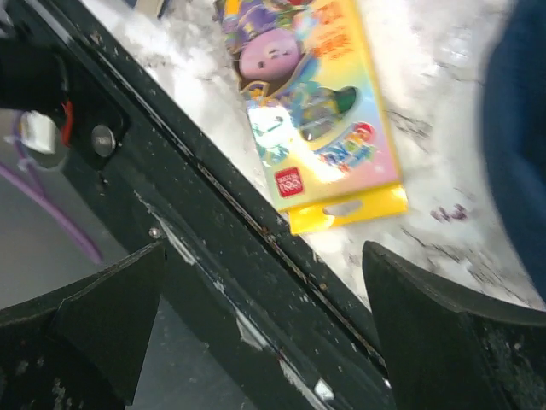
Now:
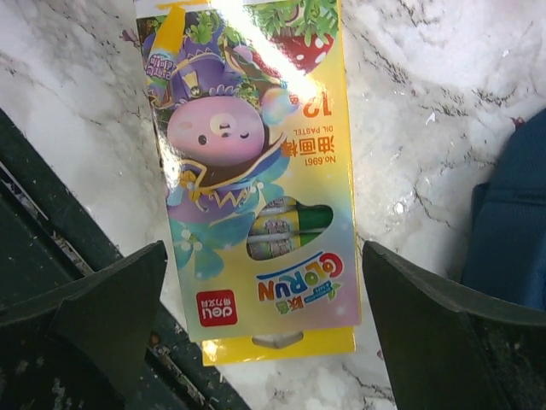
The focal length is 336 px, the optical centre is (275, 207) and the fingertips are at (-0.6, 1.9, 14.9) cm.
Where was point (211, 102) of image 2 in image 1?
[262, 37]
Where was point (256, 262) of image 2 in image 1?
[309, 142]
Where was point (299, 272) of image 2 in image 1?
[340, 142]
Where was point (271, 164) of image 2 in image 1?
[306, 67]
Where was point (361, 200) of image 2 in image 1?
[390, 81]
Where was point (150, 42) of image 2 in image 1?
[222, 12]
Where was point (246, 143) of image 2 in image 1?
[287, 57]
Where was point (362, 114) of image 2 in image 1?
[376, 11]
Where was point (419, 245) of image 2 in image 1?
[451, 107]
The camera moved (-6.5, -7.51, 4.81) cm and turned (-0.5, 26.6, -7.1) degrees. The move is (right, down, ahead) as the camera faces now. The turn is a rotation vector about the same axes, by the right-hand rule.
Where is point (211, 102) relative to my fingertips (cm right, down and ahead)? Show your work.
Match in image 1: (262, 37)
Lens distortion: small
Without the rotation = (262, 37) rotated by (0.5, -26.6, 7.1) degrees = (116, 1)
Parallax in y = 1 - 102 = -101 px
Pixels from centre = 1 - 207 = -206 px
Depth = (focal length × move down - pixels from centre × move ahead) / parallax = (336 × (-7.51) - (-206) × 4.81) / (-101) = (-2523.36 - (-990.86)) / (-101) = -1532.5 / (-101) = 15.2 cm
Right of the camera = (x - centre x) × depth / focal length = (211 - 275) × 15.2 / 336 = -2.9 cm
Down from the camera = (y - centre y) × depth / focal length = (102 - 207) × 15.2 / 336 = -4.8 cm
Offset = (right, down, depth) - fingertips = (-2.9, -4.8, 15.2) - (-0.6, 1.9, 14.9) = (-2.3, -6.7, 0.3) cm
Is that point where the fingertips would close? no
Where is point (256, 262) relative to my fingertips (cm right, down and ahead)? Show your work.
Match in image 1: (309, 142)
Lens distortion: small
Without the rotation = (309, 142) rotated by (0.5, -26.6, 7.1) degrees = (156, 130)
Parallax in y = 130 - 262 = -132 px
Pixels from centre = 130 - 207 = -77 px
Depth = (focal length × move down - pixels from centre × move ahead) / parallax = (336 × (-7.51) - (-77) × 4.81) / (-132) = (-2523.36 - (-370.37)) / (-132) = -2152.99 / (-132) = 16.3 cm
Right of the camera = (x - centre x) × depth / focal length = (256 - 275) × 16.3 / 336 = -0.9 cm
Down from the camera = (y - centre y) × depth / focal length = (262 - 207) × 16.3 / 336 = 2.7 cm
Offset = (right, down, depth) - fingertips = (-0.9, 2.7, 16.3) - (-0.6, 1.9, 14.9) = (-0.3, 0.8, 1.4) cm
Is that point where the fingertips would close? maybe
